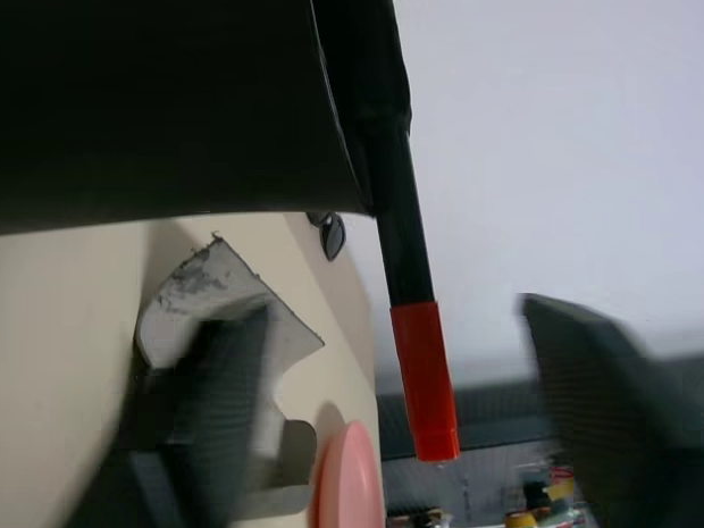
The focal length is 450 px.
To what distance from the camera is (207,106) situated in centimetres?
6.8

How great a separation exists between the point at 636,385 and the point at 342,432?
0.37 m

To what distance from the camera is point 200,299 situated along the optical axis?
0.704 ft

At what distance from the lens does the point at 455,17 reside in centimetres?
48.1

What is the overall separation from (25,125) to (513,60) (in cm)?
55.5

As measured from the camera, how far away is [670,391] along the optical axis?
6.7cm

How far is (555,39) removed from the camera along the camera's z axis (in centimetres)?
50.8

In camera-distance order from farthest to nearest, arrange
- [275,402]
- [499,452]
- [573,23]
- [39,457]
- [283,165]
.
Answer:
[499,452] → [573,23] → [275,402] → [39,457] → [283,165]

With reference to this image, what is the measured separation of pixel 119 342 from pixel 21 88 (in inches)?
4.83

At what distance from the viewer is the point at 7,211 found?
0.297ft

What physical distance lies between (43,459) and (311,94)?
137mm

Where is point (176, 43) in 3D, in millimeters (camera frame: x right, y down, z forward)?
(-26, -32, 65)

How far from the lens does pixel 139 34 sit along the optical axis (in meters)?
0.07

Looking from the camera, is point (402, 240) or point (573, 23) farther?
point (573, 23)

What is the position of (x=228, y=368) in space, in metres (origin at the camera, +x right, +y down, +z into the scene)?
(-0.021, 0.018, 0.076)

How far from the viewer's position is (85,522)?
0.184 feet

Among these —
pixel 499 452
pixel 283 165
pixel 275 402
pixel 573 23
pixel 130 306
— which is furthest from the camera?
pixel 499 452

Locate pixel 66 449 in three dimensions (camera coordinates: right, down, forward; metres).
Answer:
(-0.091, 0.059, 0.141)

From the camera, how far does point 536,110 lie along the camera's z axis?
1.889 ft

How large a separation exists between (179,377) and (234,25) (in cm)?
5.3

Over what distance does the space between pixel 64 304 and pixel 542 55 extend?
55.4cm

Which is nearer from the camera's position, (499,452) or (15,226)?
(15,226)

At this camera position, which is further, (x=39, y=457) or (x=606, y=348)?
(x=39, y=457)
